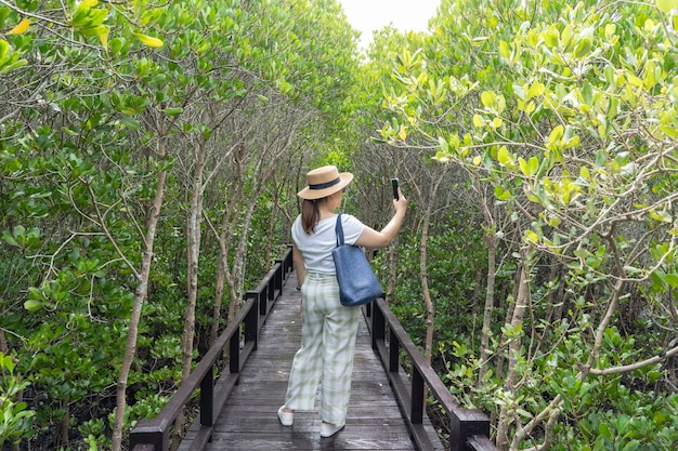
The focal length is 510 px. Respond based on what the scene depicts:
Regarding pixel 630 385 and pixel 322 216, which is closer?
pixel 322 216

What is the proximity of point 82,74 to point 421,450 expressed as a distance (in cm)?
407

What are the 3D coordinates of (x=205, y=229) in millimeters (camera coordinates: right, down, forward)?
(-3111, 101, 11828)

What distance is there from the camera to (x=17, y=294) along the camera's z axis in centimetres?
449

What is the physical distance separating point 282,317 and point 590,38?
750 centimetres

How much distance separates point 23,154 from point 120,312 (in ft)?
6.79

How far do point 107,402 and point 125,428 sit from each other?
159 inches

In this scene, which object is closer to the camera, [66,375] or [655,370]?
[655,370]

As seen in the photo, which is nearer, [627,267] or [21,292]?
[627,267]

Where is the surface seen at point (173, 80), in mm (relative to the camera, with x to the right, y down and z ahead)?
(-1483, -1303, 4566)

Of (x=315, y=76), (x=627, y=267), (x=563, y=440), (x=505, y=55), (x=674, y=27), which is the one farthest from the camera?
(x=315, y=76)

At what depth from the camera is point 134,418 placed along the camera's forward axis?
671cm

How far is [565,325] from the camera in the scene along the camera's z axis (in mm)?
4188

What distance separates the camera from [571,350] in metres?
4.97

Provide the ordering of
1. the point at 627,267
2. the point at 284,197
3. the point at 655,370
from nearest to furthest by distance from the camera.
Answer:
the point at 627,267 < the point at 655,370 < the point at 284,197

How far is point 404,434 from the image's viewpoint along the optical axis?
4160 millimetres

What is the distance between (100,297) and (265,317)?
10.3 feet

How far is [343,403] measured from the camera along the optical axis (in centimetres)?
376

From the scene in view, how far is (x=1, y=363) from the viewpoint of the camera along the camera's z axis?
2.59 m

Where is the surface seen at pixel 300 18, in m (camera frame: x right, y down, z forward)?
(-0.63, -3.41, 8.38)

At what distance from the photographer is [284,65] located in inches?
260

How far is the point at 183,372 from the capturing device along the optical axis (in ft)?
22.1

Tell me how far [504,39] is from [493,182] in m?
1.91
